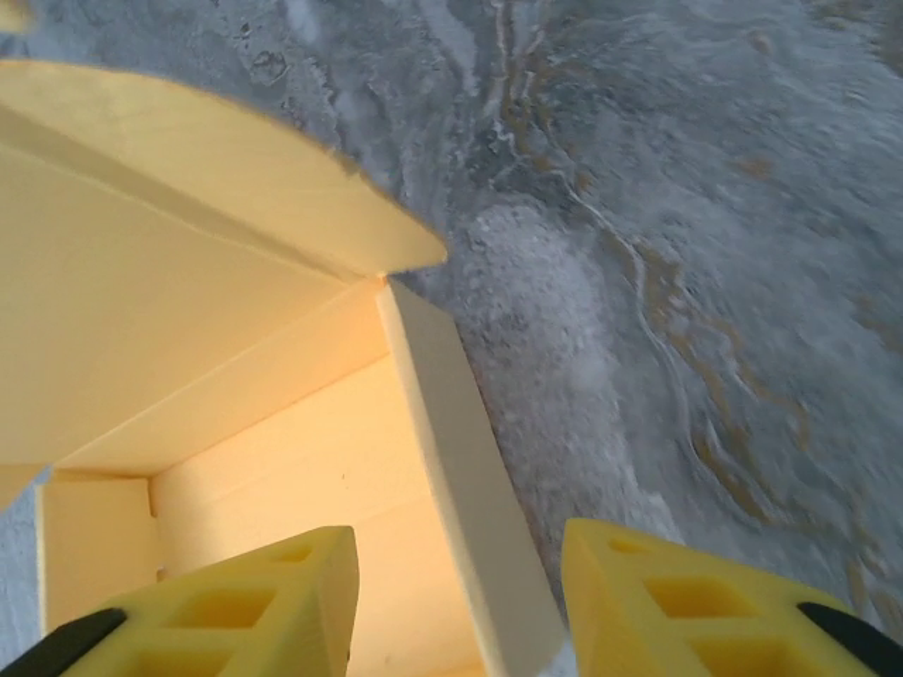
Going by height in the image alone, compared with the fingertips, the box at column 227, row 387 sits higher.
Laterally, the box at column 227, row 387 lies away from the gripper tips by 7.3 centimetres to the left.
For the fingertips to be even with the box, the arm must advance 8.3 centimetres.
